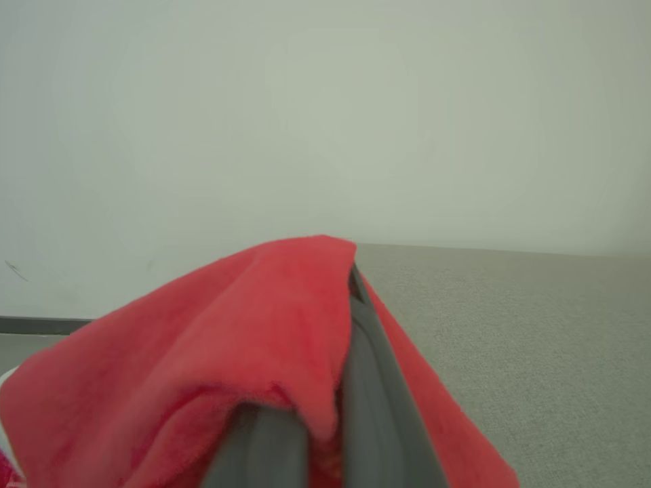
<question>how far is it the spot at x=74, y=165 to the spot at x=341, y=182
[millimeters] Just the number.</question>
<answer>441</answer>
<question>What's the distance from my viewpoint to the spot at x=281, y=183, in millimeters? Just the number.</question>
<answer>570</answer>
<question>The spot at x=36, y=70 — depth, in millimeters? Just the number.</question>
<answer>441</answer>
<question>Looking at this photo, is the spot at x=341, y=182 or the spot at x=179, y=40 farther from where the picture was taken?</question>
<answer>spot at x=341, y=182</answer>
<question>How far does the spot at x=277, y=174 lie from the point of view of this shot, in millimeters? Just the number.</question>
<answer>561</answer>
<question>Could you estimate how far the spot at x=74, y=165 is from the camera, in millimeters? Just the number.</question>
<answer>518</answer>
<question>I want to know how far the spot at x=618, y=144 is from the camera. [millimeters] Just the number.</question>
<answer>564</answer>
